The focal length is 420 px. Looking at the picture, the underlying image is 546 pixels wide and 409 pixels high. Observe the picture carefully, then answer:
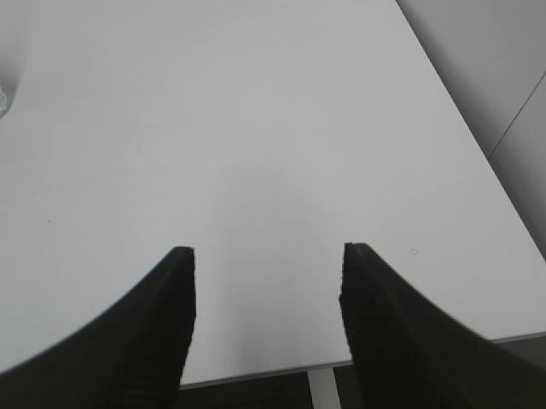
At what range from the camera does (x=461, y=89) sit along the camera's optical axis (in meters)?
0.547

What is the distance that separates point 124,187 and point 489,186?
376mm

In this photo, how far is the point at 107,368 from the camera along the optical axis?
0.065 metres

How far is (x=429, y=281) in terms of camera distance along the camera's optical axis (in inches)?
14.71

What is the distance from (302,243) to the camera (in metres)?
0.390

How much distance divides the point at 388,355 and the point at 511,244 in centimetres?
37.6

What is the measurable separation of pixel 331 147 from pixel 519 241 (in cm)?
20.6

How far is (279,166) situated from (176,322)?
13.89 inches

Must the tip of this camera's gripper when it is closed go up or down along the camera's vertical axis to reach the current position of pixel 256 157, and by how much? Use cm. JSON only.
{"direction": "up", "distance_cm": 6.0}

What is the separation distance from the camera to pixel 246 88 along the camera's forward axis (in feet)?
1.700

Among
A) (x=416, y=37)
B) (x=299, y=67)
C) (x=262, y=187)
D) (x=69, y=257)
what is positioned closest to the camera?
(x=69, y=257)

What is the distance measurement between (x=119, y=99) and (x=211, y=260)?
9.49 inches

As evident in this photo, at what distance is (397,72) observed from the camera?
1.819 feet

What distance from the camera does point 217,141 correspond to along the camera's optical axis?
46.2cm

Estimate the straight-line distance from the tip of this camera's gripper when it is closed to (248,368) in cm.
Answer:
23.0

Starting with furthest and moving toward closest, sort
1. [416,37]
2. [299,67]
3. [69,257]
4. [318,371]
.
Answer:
[416,37], [299,67], [69,257], [318,371]

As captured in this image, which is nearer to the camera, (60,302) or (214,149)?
(60,302)

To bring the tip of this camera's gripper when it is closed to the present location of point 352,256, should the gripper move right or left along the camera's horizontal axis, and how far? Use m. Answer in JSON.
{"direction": "right", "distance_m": 0.022}

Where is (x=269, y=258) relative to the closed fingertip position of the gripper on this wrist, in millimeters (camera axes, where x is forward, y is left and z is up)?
(257, 4, -38)

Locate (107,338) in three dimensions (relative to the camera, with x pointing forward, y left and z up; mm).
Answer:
(74, 29, -26)

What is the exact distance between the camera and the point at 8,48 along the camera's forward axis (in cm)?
53.8

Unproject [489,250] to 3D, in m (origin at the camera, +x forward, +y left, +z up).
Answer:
(0.396, -0.201, -0.057)

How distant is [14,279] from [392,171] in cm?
36.9

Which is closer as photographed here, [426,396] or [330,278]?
[426,396]

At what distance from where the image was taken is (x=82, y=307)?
34.3 centimetres

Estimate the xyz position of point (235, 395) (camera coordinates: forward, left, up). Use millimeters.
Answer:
(323, 30, -158)

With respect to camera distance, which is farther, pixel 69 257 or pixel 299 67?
pixel 299 67
